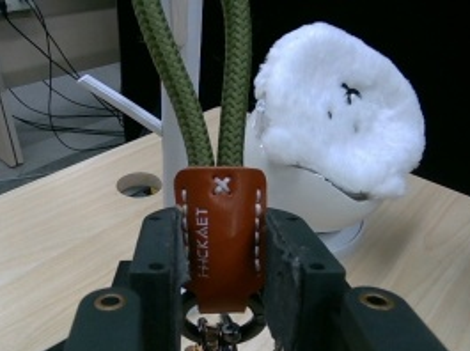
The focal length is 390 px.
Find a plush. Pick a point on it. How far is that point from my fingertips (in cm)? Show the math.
Where the fingertips would meet: pixel (224, 238), depth ≈ 11.4 cm
Plush: pixel (339, 109), depth ≈ 29.7 cm
Ahead = object depth - fingertip depth = 29.7 - 11.4 = 18.3 cm
Right of the fingertips ≈ 10.5 cm
Down from the fingertips ≈ -8.8 cm
Total distance = sqrt(ahead^2 + right^2 + down^2) = sqrt(18.3^2 + 10.5^2 + (-8.8)^2) = 22.9 cm
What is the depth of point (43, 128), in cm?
181.5
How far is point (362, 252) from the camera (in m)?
0.344
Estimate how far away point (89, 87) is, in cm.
20.4
